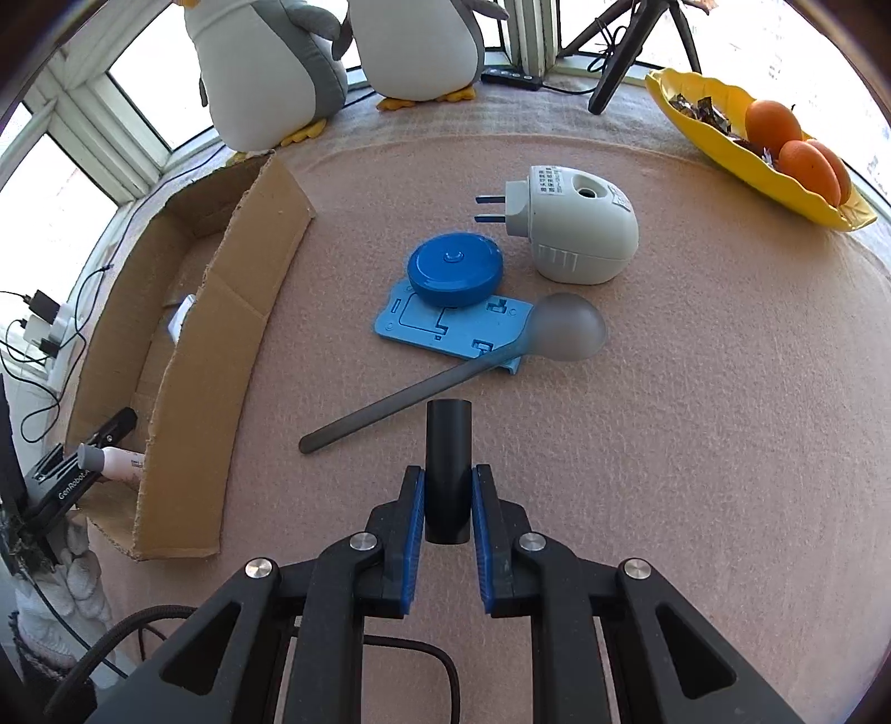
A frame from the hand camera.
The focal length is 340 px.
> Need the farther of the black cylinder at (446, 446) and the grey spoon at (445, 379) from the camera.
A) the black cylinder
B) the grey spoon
B
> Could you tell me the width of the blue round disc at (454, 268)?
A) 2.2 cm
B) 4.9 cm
B
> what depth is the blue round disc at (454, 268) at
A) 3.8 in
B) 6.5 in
B
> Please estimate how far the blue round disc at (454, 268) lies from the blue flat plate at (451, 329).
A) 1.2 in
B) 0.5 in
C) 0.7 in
A
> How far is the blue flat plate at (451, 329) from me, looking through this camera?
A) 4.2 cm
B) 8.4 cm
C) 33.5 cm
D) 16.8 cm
D
